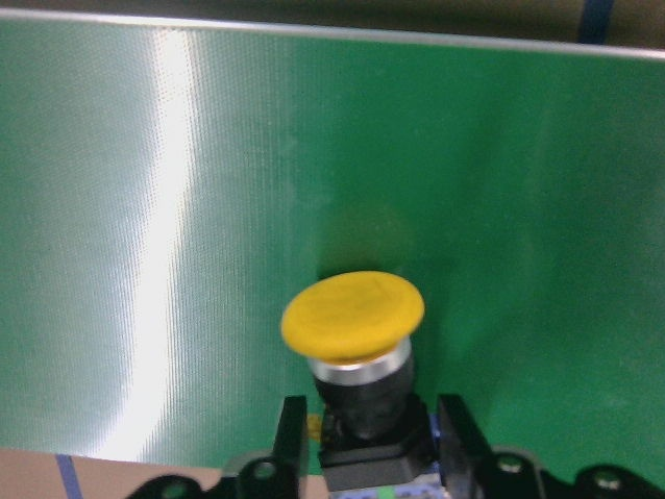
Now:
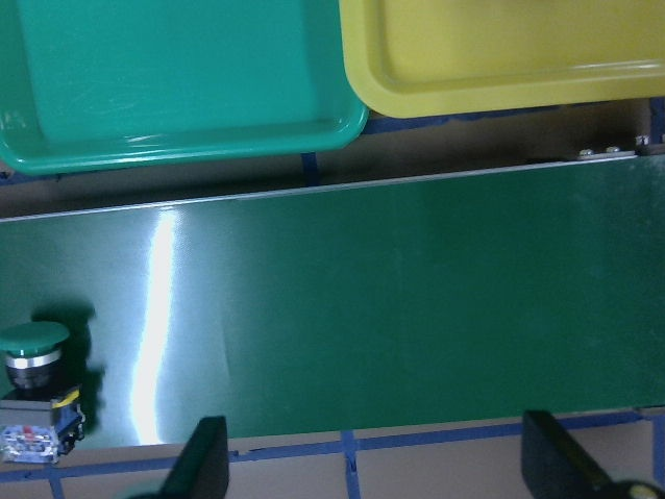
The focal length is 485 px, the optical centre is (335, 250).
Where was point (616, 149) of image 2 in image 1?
out of view
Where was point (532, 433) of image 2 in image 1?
on the gripper
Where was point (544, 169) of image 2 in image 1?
out of view
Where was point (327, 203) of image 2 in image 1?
out of view
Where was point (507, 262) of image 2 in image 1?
out of view
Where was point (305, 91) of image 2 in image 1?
out of view
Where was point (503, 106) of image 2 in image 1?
out of view
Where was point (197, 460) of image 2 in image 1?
on the gripper
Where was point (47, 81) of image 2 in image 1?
out of view
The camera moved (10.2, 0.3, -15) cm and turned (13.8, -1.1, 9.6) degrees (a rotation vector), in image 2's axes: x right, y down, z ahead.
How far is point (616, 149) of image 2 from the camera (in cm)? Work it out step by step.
Match in image 1: out of view, so can't triangulate
Depth ≈ 27.0 cm
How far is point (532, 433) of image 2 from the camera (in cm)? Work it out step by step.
Match in image 1: it moves with the camera, so can't triangulate
Depth ≈ 13.7 cm
